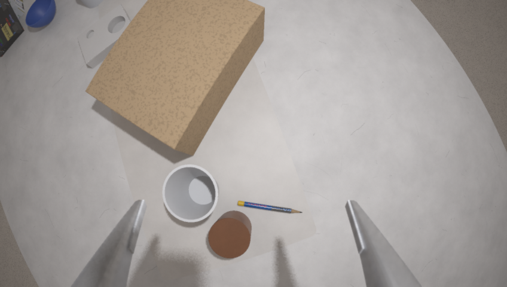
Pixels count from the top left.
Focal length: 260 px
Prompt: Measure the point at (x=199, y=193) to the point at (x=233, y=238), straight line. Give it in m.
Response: 0.099

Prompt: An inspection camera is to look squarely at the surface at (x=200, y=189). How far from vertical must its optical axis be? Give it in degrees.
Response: 0

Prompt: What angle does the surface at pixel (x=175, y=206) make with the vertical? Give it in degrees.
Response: 8

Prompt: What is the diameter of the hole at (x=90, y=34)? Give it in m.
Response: 0.019

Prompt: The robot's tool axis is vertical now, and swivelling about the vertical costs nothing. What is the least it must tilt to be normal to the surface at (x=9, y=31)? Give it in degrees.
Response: 30

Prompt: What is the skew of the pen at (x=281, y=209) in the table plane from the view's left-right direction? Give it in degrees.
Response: 9

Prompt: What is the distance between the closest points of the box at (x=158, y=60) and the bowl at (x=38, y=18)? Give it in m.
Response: 0.288

